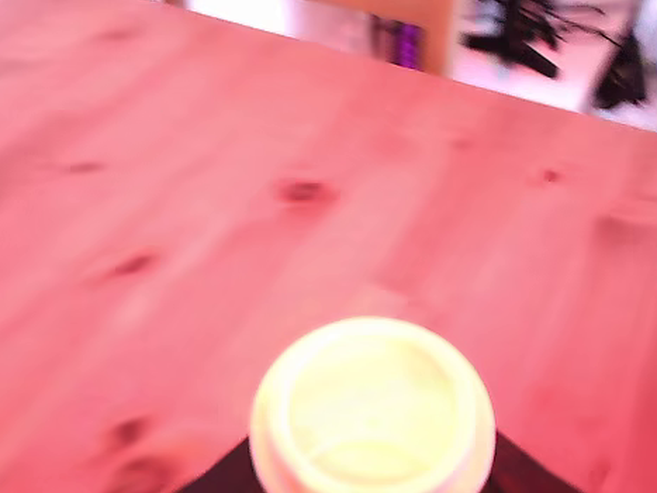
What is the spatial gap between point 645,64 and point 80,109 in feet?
5.81

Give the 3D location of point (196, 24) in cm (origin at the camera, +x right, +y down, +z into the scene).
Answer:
(-11.8, -19.8, 58.3)

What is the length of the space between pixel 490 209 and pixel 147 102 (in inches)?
10.84

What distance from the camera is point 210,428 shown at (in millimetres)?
301

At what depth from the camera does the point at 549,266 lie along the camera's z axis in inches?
14.14

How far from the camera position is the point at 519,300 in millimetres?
344

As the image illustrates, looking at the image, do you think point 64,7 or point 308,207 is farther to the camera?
point 64,7

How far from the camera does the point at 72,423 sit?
0.31 metres

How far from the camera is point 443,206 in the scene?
399mm

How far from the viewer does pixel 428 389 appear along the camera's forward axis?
9.3 centimetres

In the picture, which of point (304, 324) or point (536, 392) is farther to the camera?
point (304, 324)

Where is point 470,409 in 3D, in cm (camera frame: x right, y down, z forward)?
(2.0, 2.3, 8.8)

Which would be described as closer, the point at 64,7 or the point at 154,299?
the point at 154,299

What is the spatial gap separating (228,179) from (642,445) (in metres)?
0.29

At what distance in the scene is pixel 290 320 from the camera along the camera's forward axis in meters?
0.34

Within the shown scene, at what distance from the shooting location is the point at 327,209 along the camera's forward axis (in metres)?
0.40

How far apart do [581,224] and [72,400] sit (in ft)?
0.98

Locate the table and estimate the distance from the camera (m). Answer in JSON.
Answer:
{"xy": [173, 211], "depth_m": 0.409}

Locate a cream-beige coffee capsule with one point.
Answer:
(372, 428)
